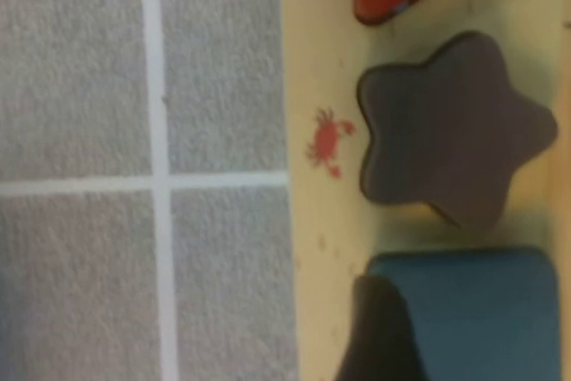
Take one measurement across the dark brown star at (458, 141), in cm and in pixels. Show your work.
Physical size: about 3.5 cm
Endpoints: (455, 36), (461, 227)
Apparent size = sqrt((461 - 455)^2 + (227 - 36)^2) = 191 px
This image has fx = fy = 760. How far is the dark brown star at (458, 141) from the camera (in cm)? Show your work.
Depth = focal length * physical size / apparent size = 760 * 3.5 / 191 = 13.9 cm
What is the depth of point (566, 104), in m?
0.145
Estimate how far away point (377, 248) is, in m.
0.145
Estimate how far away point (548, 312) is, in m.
0.143
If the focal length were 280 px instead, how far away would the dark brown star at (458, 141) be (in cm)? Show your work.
Depth = focal length * physical size / apparent size = 280 * 3.5 / 191 = 5.1 cm
